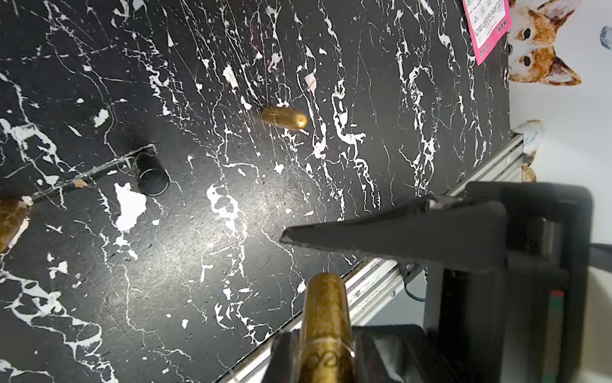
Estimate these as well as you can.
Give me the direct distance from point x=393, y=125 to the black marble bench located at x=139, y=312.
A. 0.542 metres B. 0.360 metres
B
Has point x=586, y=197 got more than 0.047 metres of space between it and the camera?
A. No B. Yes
B
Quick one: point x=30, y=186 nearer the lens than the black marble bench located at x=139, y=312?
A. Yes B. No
A
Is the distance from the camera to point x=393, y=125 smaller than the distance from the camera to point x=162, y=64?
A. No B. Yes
A
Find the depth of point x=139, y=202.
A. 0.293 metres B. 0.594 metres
A
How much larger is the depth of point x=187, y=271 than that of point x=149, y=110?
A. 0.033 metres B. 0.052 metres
B
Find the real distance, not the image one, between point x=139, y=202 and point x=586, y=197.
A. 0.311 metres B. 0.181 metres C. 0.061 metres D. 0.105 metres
A
